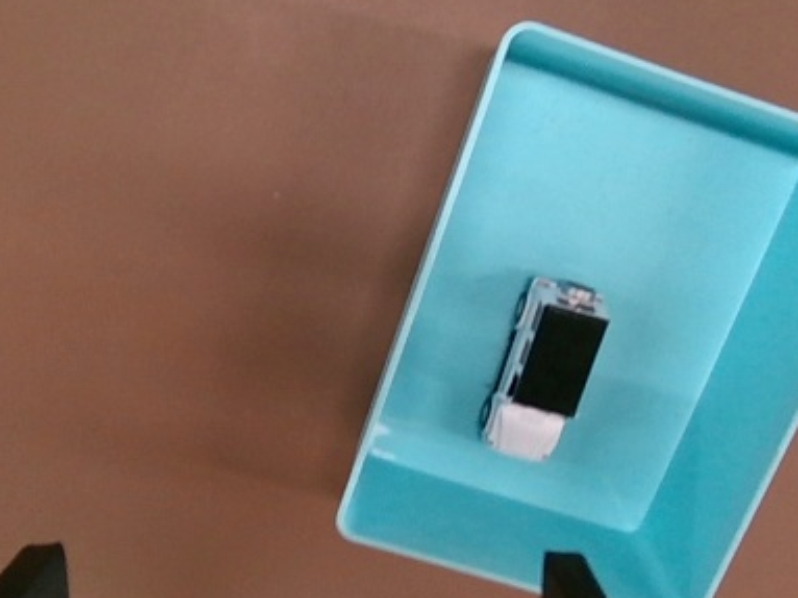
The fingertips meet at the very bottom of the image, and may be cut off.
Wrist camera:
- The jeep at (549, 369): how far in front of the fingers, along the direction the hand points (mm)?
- 347 millimeters.
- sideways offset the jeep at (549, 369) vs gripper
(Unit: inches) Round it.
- Right: 5 inches.
